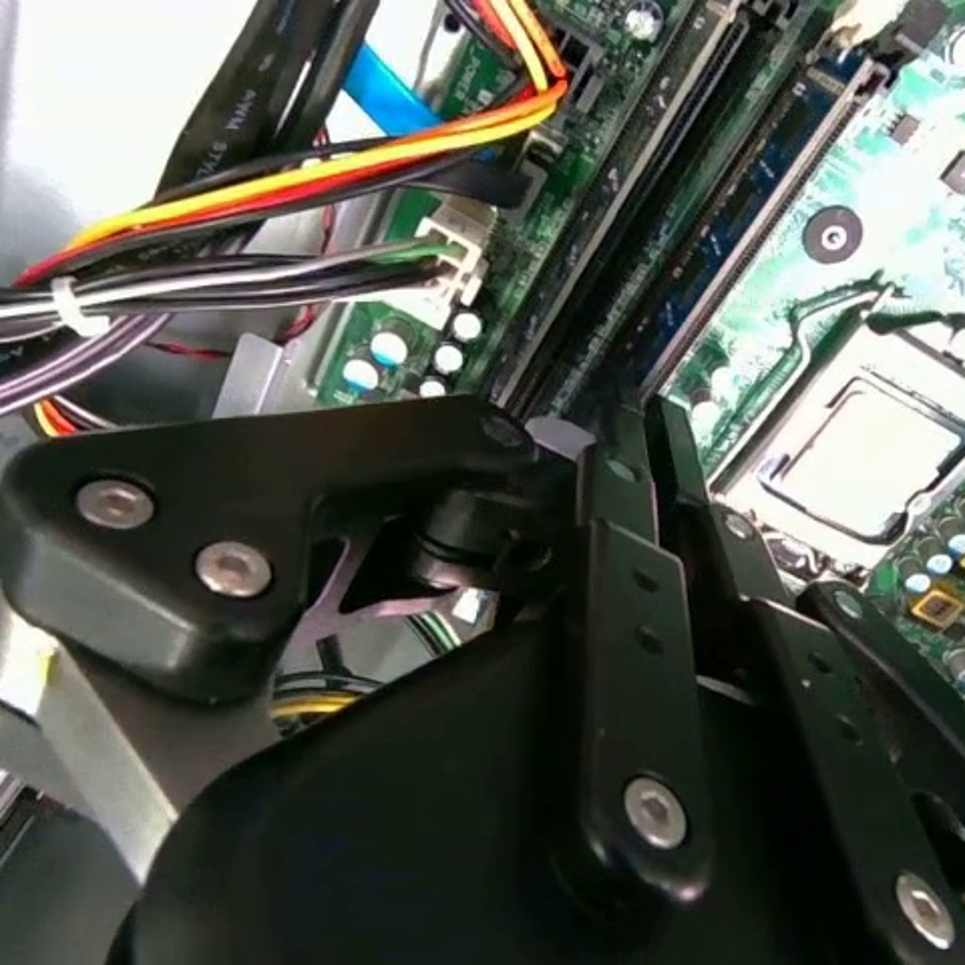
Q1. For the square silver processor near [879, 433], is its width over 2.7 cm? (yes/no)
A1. Yes.

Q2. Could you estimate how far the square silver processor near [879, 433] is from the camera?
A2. The square silver processor near [879, 433] sits 18.0 cm from the camera.

